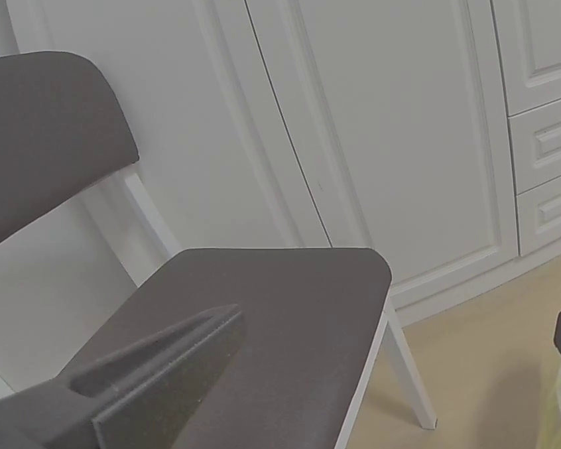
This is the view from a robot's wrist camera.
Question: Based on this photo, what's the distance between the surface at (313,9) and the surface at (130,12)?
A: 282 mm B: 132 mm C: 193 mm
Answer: A

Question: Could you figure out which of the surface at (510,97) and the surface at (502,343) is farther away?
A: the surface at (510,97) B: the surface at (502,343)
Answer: B

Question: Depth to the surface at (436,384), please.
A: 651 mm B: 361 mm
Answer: A

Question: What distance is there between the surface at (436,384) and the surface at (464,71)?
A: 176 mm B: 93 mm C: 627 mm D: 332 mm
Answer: C

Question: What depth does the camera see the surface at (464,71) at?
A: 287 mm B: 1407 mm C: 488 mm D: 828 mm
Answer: C

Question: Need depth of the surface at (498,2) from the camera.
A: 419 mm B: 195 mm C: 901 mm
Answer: A

